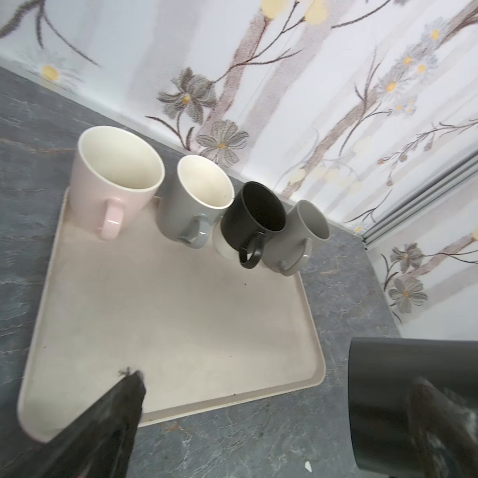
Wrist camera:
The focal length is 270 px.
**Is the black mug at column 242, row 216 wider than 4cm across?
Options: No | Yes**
Yes

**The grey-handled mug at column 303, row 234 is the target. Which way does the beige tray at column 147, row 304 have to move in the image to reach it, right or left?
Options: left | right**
right

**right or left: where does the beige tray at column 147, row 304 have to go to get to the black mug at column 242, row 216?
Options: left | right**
right

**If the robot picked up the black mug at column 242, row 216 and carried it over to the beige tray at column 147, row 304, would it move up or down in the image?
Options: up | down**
down

